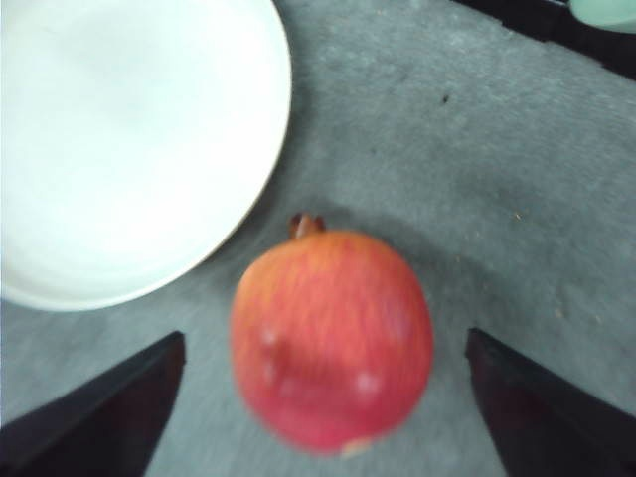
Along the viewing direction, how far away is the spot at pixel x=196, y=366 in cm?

Approx. 22.0 cm.

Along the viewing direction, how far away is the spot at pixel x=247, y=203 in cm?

Approx. 20.9 cm.

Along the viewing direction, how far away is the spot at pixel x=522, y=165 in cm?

Approx. 21.3 cm.

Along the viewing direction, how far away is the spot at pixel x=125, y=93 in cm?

Approx. 25.3 cm.

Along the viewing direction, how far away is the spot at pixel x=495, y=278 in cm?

Approx. 20.5 cm.

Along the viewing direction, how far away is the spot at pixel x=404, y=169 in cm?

Approx. 22.2 cm.

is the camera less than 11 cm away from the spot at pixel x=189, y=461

Nope.

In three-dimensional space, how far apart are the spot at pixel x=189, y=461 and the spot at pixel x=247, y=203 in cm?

Approx. 12.4 cm.

